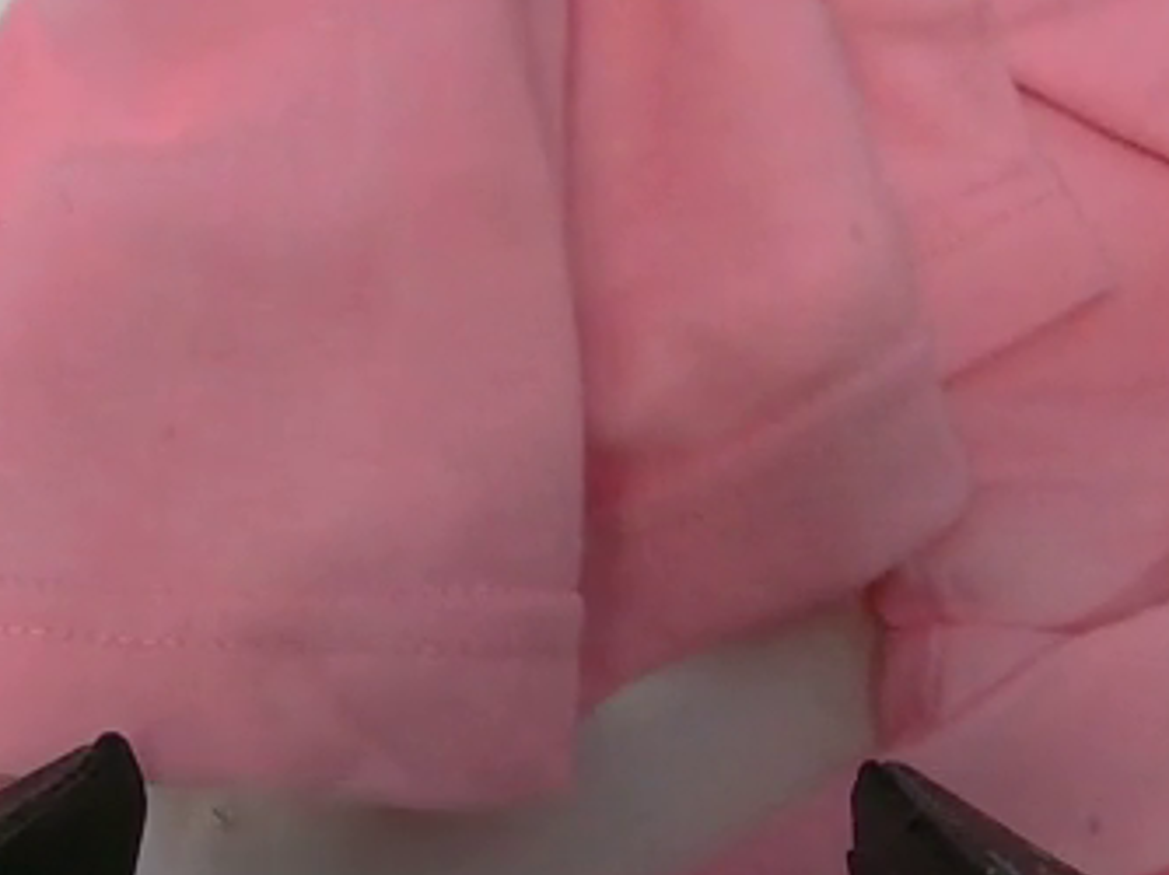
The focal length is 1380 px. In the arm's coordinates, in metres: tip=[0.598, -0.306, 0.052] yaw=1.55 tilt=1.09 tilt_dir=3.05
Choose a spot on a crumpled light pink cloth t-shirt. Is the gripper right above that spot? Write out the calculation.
Crumpled light pink cloth t-shirt: at (306, 299)
Where the gripper would land: (489, 784)
Offset right in the picture ~ -0.022 m
Offset up in the picture ~ 0.055 m
Picture right, in the arm's axes = (cos(yaw), sin(yaw)) = (cos(1.55), sin(1.55)) = (0.021, 1.000)
Picture up, in the arm's axes = (-sin(yaw), cos(yaw)) = (-1.000, 0.021)
Move = offset right * picture right + offset up * picture up = -0.022 * (0.021, 1.000) + 0.055 * (-1.000, 0.021) = (-0.055, -0.021) m
Goal = tip + move = (0.598, -0.306) + (-0.055, -0.021) = (0.543, -0.327) m
Length of the move = sqrt((-0.055)**2 + (-0.021)**2) = 0.059 m
Lined up (within 0.02 m)? 0.059 >= 0.02, so no
